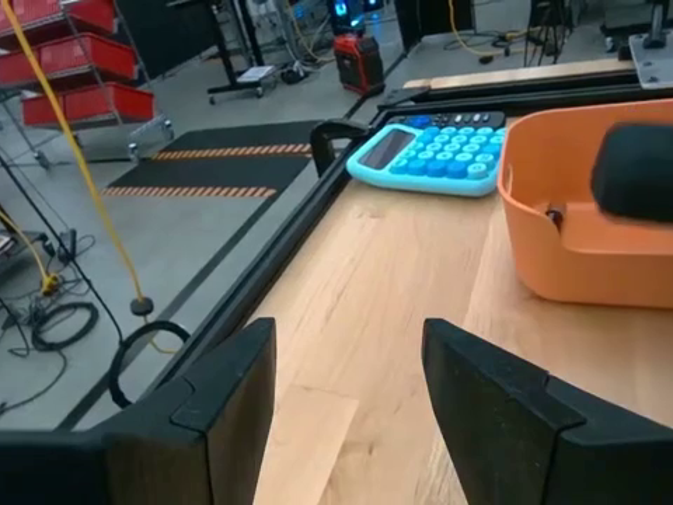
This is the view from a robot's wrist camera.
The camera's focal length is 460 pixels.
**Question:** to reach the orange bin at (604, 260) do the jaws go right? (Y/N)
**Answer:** Y.

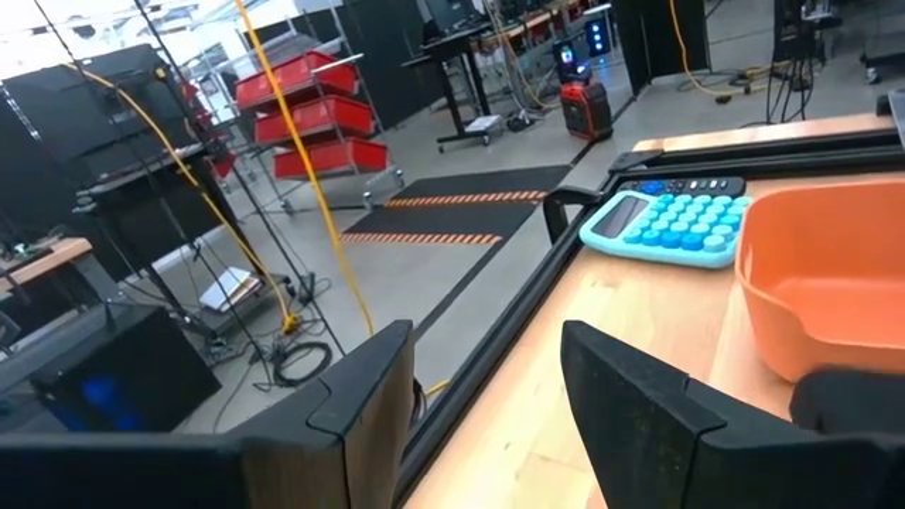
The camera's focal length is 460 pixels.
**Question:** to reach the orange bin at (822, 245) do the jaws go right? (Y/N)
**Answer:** Y.

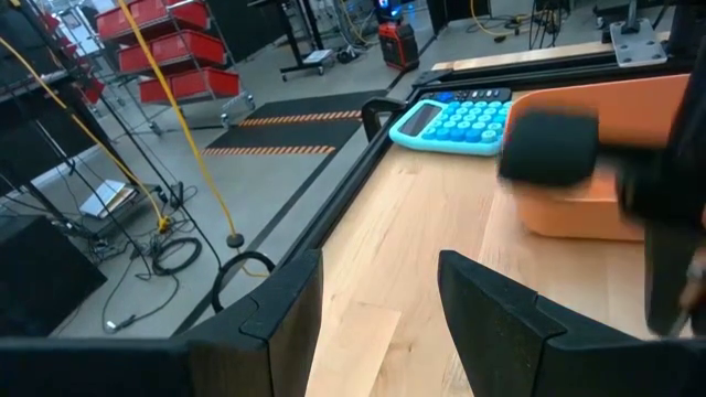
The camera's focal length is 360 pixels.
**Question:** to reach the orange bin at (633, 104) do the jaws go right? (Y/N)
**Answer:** Y.

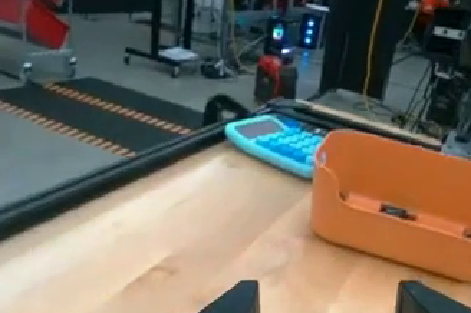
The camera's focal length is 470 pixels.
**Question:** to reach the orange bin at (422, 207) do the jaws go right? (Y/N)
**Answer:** Y.

